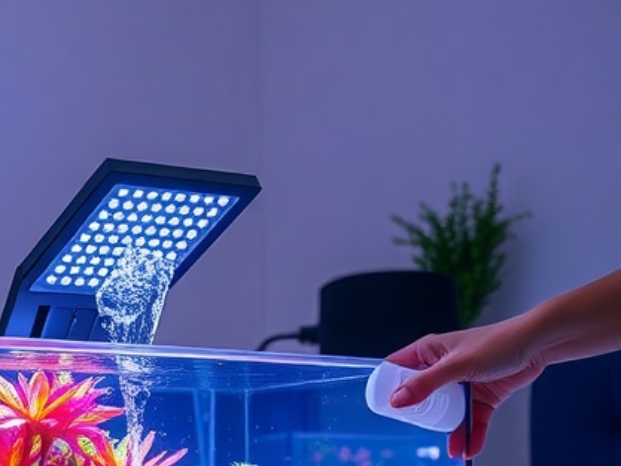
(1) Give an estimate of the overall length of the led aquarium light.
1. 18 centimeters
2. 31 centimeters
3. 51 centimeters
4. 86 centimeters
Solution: 1
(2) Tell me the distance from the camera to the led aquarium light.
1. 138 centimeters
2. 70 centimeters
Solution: 1
